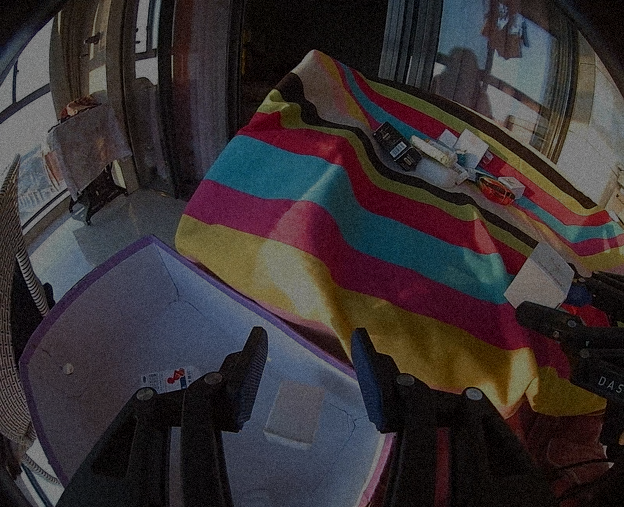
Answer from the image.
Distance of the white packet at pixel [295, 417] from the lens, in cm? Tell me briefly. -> Roughly 10.7 centimetres from the viewpoint.
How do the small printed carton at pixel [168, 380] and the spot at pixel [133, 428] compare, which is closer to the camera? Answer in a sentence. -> The spot at pixel [133, 428] is the nearer one.
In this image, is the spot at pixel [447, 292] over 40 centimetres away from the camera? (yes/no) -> No.
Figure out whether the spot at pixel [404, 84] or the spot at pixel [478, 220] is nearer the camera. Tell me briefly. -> The spot at pixel [478, 220], it seems.
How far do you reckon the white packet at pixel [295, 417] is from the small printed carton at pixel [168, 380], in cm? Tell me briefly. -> Roughly 15.9 centimetres.
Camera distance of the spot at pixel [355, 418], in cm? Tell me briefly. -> Looks like 20.3 centimetres.
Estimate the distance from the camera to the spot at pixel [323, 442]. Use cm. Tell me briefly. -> 19.2 centimetres from the camera.
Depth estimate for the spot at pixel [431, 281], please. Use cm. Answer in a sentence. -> It's about 16.7 centimetres away.
